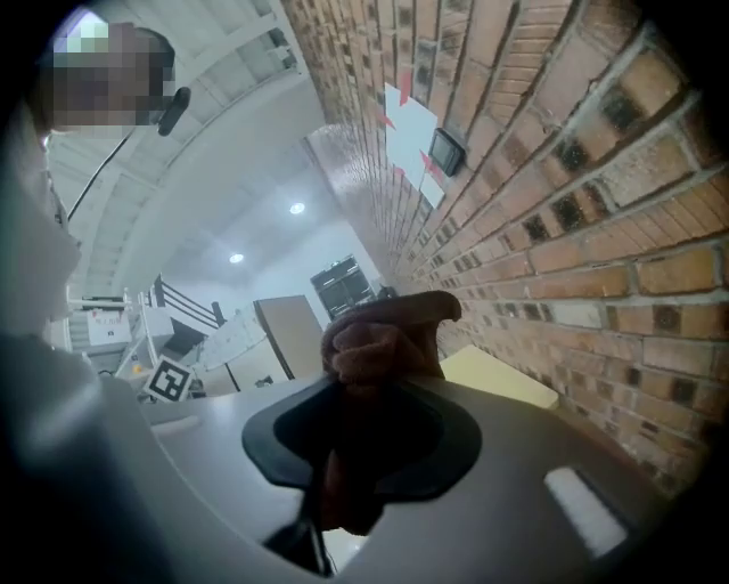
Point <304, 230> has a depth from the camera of 6023 millimeters.
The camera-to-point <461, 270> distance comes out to 590 millimeters.
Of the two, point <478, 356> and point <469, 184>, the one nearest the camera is point <469, 184>.
